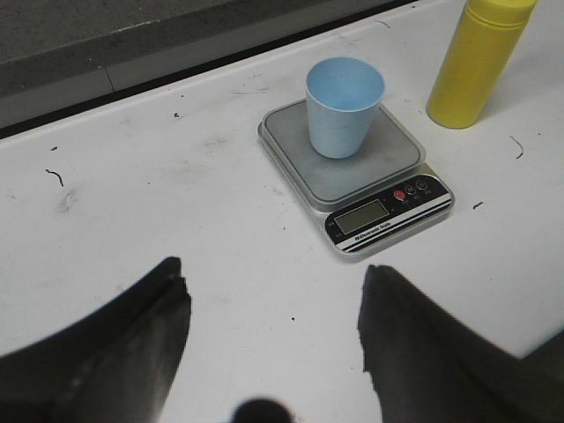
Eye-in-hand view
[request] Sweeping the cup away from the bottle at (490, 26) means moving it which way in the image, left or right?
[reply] left
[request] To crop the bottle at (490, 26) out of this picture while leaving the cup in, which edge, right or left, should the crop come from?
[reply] right
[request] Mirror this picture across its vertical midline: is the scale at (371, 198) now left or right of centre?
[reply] left
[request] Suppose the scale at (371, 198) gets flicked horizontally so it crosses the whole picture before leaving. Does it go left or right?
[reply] left
